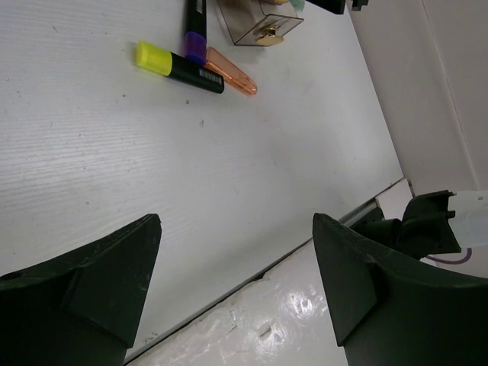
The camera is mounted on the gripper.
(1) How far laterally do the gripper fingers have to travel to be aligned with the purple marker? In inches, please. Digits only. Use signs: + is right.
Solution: -2.0
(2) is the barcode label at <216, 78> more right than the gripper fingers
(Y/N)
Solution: N.
